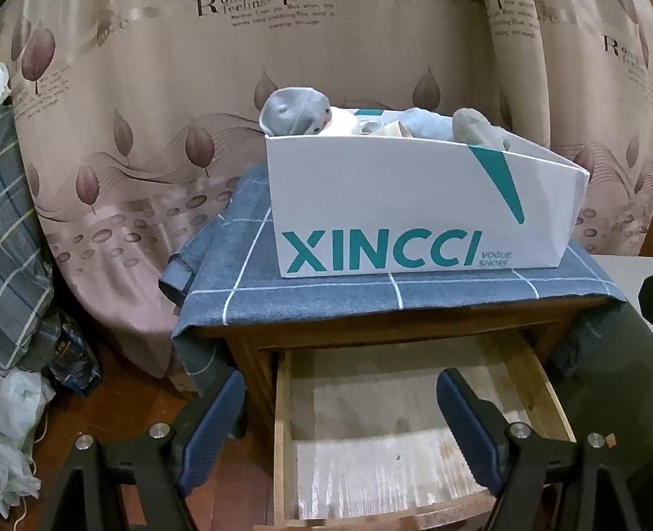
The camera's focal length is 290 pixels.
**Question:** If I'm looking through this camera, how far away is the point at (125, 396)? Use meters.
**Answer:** about 0.622 meters

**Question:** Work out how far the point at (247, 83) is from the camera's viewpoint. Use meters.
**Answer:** about 0.453 meters

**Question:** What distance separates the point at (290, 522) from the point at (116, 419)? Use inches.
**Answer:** about 26.8 inches

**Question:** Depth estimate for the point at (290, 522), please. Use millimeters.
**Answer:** about 189 millimeters

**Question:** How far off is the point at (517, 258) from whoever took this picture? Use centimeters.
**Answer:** about 23.4 centimeters

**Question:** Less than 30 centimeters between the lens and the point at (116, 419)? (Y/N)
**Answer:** N

